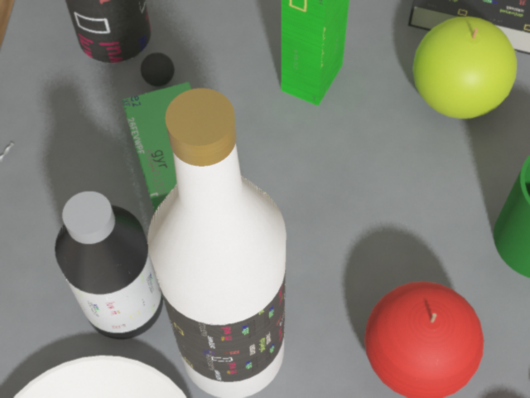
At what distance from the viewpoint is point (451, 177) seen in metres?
0.700

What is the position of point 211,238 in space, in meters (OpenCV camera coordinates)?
(-0.027, 0.020, 0.425)

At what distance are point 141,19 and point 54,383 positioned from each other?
0.316 meters

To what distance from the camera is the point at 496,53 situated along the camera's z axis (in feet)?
2.197

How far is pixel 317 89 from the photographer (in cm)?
71.6

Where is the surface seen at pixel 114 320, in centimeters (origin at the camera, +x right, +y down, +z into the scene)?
(-10.6, 8.6, 60.2)

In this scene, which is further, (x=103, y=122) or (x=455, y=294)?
(x=103, y=122)

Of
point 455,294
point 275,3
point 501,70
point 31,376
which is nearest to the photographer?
point 455,294

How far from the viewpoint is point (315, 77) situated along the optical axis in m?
0.702

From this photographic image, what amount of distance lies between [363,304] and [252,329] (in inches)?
6.55

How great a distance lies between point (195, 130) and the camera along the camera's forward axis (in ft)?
1.197

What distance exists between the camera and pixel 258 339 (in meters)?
0.524

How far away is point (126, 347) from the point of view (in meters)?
0.633

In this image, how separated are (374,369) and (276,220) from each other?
0.583 feet

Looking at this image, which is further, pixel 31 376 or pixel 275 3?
pixel 275 3

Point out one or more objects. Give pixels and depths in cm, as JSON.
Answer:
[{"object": "ball", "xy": [157, 69], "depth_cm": 72.5}]

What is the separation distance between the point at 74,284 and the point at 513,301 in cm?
32.6

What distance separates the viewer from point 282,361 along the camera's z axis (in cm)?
62.6
